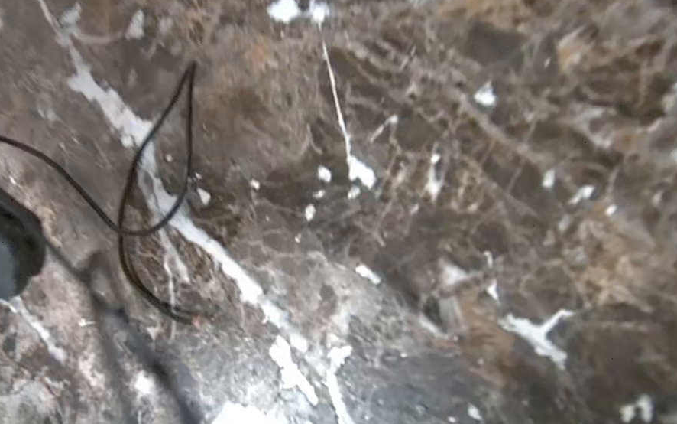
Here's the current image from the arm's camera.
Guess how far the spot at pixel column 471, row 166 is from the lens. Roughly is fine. 13 cm
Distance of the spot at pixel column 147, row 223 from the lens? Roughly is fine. 17 cm
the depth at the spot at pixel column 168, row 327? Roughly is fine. 16 cm
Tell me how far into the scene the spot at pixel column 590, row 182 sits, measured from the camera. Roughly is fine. 12 cm
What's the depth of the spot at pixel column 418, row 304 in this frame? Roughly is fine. 13 cm
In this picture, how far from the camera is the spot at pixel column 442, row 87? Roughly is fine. 14 cm
